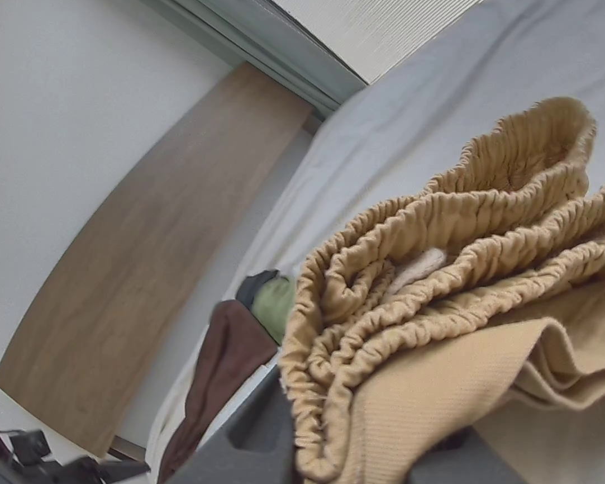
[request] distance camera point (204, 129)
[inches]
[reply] 40.0 in.
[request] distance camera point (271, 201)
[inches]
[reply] 43.1 in.
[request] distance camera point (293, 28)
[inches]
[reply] 36.9 in.
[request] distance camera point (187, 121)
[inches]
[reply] 39.2 in.
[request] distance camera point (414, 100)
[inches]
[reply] 20.9 in.
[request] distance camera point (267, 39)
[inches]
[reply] 38.0 in.
